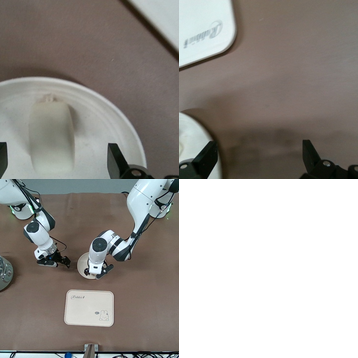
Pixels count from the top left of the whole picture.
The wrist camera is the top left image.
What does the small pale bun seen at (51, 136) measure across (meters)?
I'd say 0.041 m.
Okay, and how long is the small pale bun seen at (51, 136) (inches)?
2.9 in, roughly.
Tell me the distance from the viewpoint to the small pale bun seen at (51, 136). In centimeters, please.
Roughly 16.4 cm from the viewpoint.
